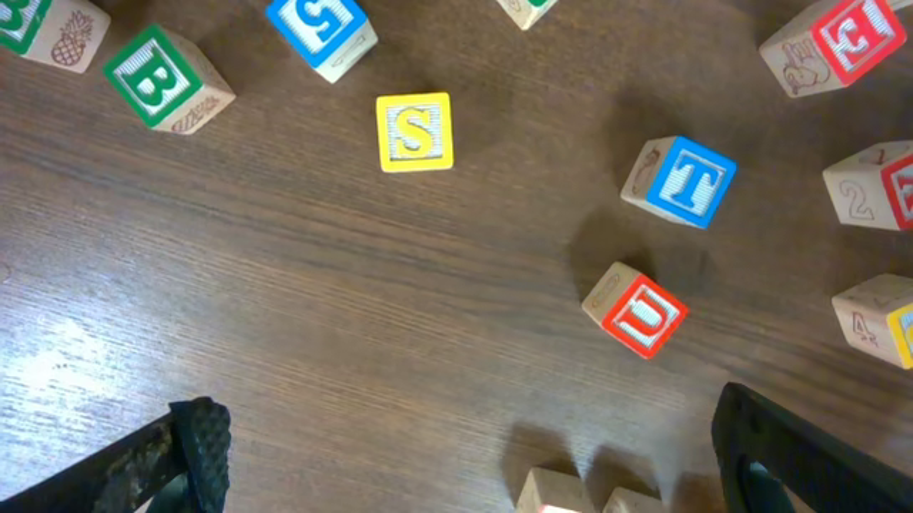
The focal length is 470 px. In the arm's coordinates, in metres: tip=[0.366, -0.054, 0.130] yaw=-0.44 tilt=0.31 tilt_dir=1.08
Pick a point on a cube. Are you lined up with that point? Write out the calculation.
Cube: at (679, 178)
Where the gripper would land: (450, 284)
Error right in the picture: about 0.097 m
Error up in the picture: about 0.053 m
Picture right, in the arm's axes = (cos(yaw), sin(yaw)) = (cos(-0.44), sin(-0.44)) = (0.905, -0.426)
Picture up, in the arm's axes = (-sin(yaw), cos(yaw)) = (0.426, 0.905)
Move = error right * picture right + error up * picture up = 0.097 * (0.905, -0.426) + 0.053 * (0.426, 0.905) = (0.110, 0.007) m
New position = tip + move = (0.366, -0.054) + (0.110, 0.007) = (0.476, -0.047) m
Length of the move = sqrt(0.110^2 + 0.007^2) = 0.110 m
Lined up (within 0.02 m)? 0.110 >= 0.02, so no
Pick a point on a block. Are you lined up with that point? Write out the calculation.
Block: at (163, 76)
Where the gripper would land: (450, 284)
Error right in the picture: about -0.117 m
Error up in the picture: about 0.092 m
Picture right, in the arm's axes = (cos(yaw), sin(yaw)) = (cos(-0.44), sin(-0.44)) = (0.905, -0.426)
Picture up, in the arm's axes = (-sin(yaw), cos(yaw)) = (0.426, 0.905)
Move = error right * picture right + error up * picture up = -0.117 * (0.905, -0.426) + 0.092 * (0.426, 0.905) = (-0.067, 0.133) m
New position = tip + move = (0.366, -0.054) + (-0.067, 0.133) = (0.299, 0.079) m
Length of the move = sqrt((-0.067)^2 + 0.133^2) = 0.149 m
Lined up (within 0.02 m)? 0.149 >= 0.02, so no
